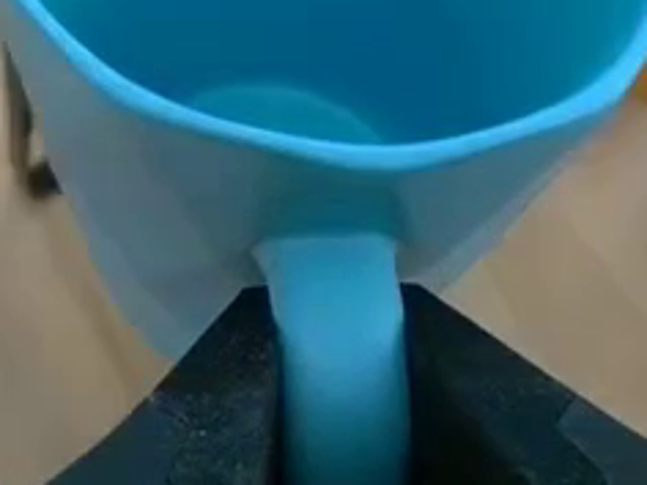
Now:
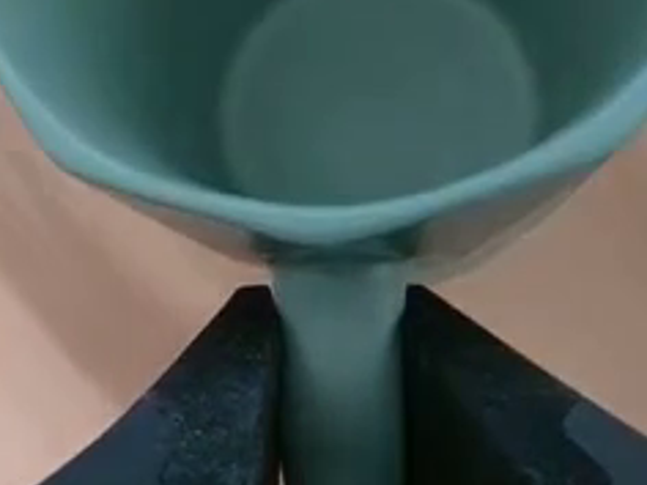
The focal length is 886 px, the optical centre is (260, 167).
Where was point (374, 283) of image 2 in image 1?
moved
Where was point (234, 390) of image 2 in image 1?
on the gripper
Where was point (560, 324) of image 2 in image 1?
out of view
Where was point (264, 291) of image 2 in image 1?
on the gripper
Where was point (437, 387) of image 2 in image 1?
on the gripper
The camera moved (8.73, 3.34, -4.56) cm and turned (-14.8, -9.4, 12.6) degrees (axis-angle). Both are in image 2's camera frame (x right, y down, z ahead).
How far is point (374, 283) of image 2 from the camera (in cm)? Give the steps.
Same point in image 1: it moved, so can't triangulate
Depth by eye ~ 9.7 cm
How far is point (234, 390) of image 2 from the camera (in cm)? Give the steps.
Same point in image 1: it moves with the camera, so can't triangulate
Depth by eye ~ 7.6 cm
